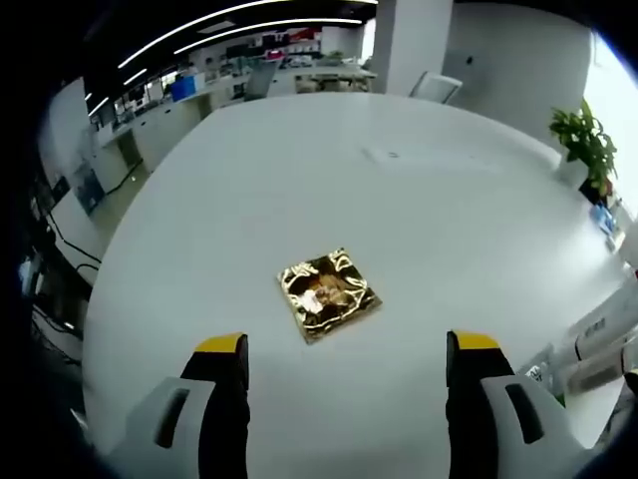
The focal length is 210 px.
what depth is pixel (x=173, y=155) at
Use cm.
34.1 cm

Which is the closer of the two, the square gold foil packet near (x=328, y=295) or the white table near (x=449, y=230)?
The square gold foil packet

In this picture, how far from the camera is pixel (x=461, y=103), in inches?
81.2 in

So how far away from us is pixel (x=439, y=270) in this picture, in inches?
7.0 in

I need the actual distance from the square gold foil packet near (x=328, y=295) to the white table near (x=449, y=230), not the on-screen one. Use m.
0.149 m

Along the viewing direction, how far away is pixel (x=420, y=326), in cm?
14.5 cm

